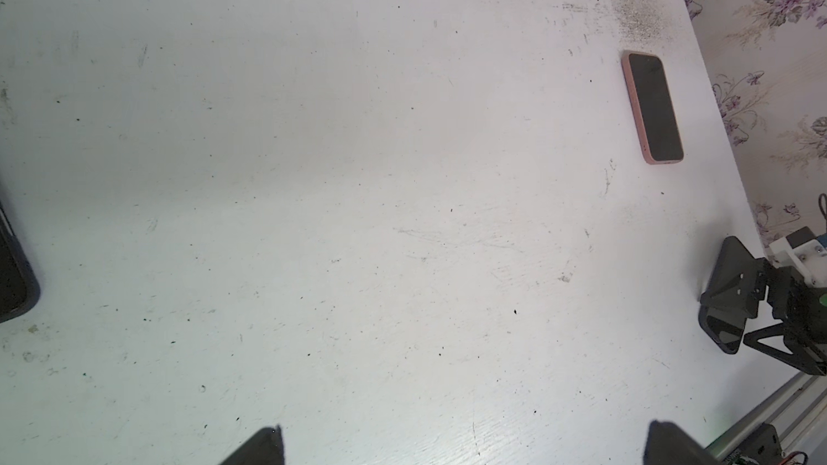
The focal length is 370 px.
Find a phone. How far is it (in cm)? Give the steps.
Pixel: (643, 68)
Endpoints: (640, 53), (665, 163)
Size in pixels = √((665 - 640)² + (163 - 53)²) = 113 px
Actual size ≈ 15.0 cm
Distance from the camera = focal length · actual size / size in pixels = 370 · 15.0 / 113 = 49.1 cm
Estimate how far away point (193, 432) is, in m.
0.249
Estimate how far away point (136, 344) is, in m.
0.245
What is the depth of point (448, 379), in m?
0.330
